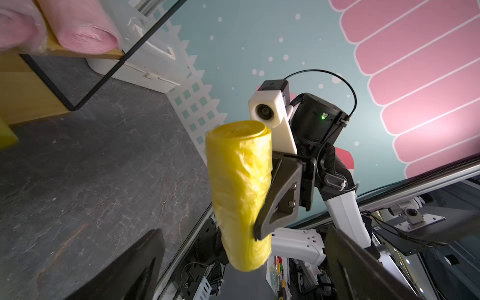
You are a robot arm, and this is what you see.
After rotating this photo by 360 degrees, is the outermost yellow roll @ (239, 142) to the right or left of the pink roll @ (82, 26)? Answer: right
If this photo were rotated 90 degrees clockwise, would the pink roll @ (82, 26) be above or below the outermost yellow roll @ (239, 142)? Answer: above
Which is nearer to bumping into the top border of the picture: the outermost yellow roll @ (239, 142) or the pink roll @ (82, 26)? Answer: the pink roll
